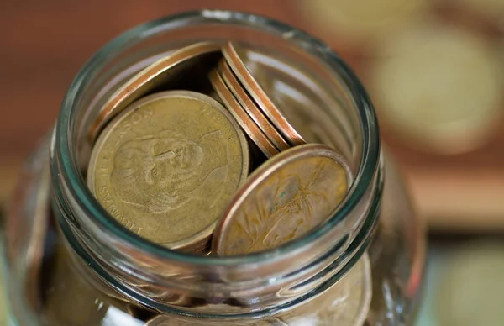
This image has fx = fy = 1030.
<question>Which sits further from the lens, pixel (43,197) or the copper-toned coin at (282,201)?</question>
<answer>The more distant is pixel (43,197).</answer>
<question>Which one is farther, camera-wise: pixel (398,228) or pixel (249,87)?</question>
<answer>The farther one is pixel (398,228).</answer>
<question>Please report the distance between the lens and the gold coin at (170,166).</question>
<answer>I'd say 6.6 inches.</answer>
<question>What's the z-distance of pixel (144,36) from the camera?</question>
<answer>It's about 7.4 inches away.</answer>
